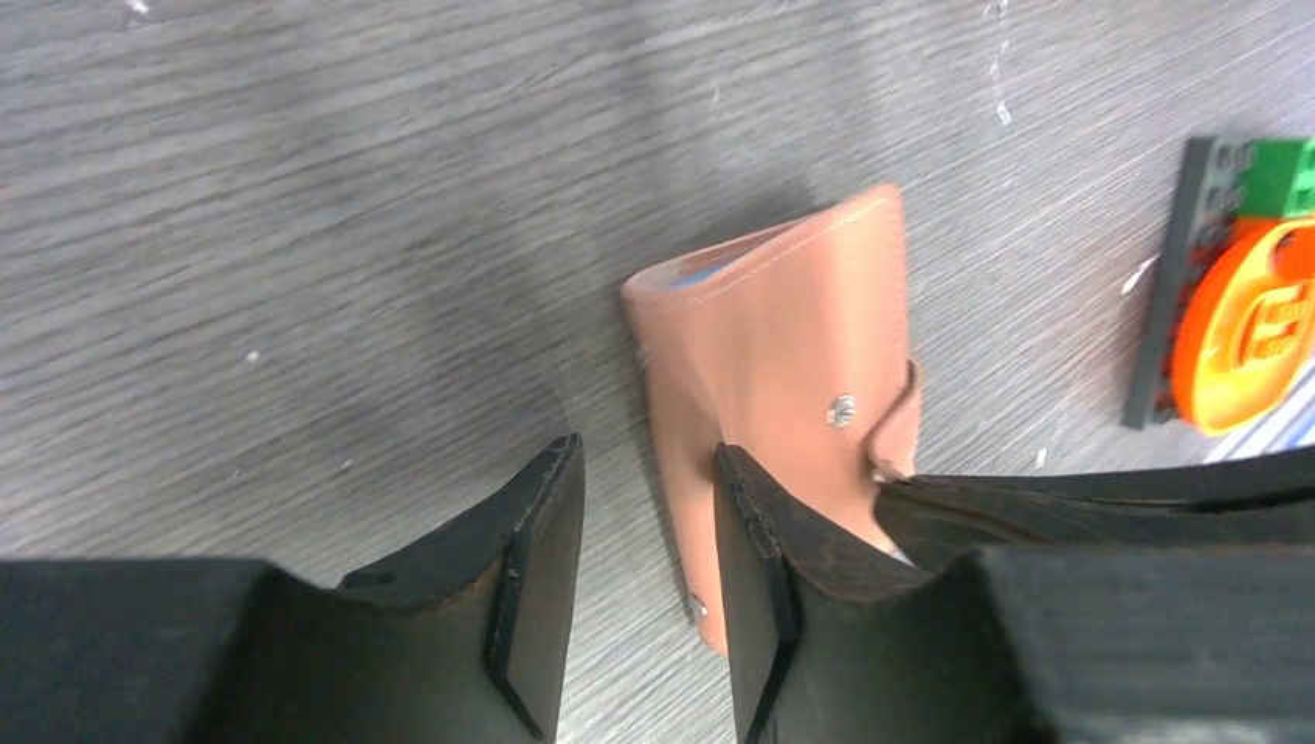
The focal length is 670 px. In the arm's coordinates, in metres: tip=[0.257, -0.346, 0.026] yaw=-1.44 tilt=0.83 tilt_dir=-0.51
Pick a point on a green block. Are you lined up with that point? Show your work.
Green block: pixel (1280, 174)
Going straight down, the gripper lands at: (616, 441)
Offset right in the picture ~ 0.298 m
Offset up in the picture ~ 0.069 m
Picture right, in the arm's axes = (cos(yaw), sin(yaw)) = (cos(-1.44), sin(-1.44)) = (0.130, -0.991)
Picture up, in the arm's axes = (-sin(yaw), cos(yaw)) = (0.991, 0.130)
Move = offset right * picture right + offset up * picture up = 0.298 * (0.130, -0.991) + 0.069 * (0.991, 0.130) = (0.107, -0.286) m
Target = tip + move = (0.257, -0.346) + (0.107, -0.286) = (0.364, -0.632) m
Length of the move = sqrt(0.107**2 + (-0.286)**2) = 0.305 m
Lined up (within 0.02 m)? 0.305 >= 0.02, so no
